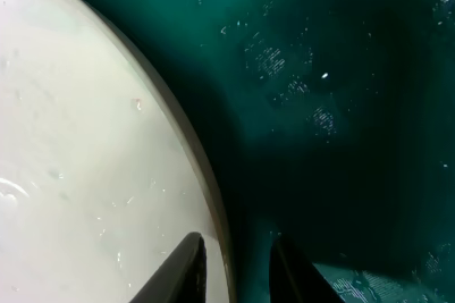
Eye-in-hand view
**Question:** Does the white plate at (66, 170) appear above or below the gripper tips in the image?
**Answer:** Above.

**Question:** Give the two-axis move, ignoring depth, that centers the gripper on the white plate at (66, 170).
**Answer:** 5.4cm to the left; 0.7cm up.

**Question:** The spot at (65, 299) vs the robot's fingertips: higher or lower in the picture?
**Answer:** Lower.

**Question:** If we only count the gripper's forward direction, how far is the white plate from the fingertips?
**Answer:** 2.8cm.

